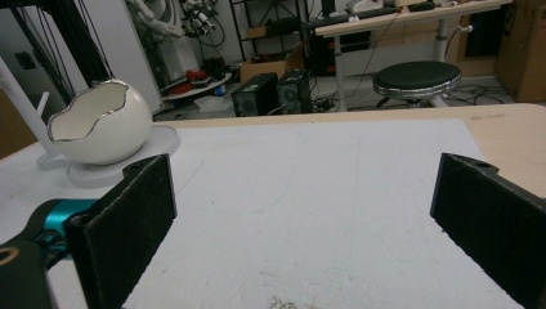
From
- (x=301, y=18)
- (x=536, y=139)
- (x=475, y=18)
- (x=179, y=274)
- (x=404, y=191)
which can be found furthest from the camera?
(x=301, y=18)

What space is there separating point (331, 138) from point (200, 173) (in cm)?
17.8

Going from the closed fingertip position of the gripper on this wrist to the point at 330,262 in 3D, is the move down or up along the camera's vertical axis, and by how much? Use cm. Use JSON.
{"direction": "down", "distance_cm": 7.6}

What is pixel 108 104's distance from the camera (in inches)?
17.41

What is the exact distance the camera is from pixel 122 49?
2387 mm

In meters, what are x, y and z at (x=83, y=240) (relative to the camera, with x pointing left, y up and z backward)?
(0.039, -0.018, -0.057)

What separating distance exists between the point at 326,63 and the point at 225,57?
50.76 inches

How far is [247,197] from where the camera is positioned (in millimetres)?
299

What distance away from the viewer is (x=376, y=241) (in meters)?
0.221

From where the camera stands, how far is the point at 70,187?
15.50 inches

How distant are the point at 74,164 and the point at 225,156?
245 mm

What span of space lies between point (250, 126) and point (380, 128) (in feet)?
0.654

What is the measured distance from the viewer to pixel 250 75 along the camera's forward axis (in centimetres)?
267.9

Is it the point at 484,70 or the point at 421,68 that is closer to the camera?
the point at 421,68

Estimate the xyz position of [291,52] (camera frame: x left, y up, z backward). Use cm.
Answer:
(-17.9, 96.0, -263.5)

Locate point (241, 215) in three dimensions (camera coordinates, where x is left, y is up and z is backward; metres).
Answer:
(0.031, -0.061, -0.276)

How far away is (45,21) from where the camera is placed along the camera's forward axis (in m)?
1.303

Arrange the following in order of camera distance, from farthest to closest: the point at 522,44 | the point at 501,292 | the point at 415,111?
the point at 522,44, the point at 415,111, the point at 501,292

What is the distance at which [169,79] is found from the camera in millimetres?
3079

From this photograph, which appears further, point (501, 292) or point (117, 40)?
point (117, 40)

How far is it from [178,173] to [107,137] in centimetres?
10.1

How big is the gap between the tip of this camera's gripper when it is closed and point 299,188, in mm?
186

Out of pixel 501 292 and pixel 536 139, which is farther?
pixel 536 139

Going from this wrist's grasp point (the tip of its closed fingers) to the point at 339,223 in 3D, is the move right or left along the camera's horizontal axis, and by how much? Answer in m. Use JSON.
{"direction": "right", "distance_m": 0.049}

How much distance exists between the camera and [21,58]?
177.6 centimetres

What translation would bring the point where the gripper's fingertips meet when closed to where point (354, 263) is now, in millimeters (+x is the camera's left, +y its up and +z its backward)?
(-52, -75, -96)

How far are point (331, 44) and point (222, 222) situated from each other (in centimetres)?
267.6
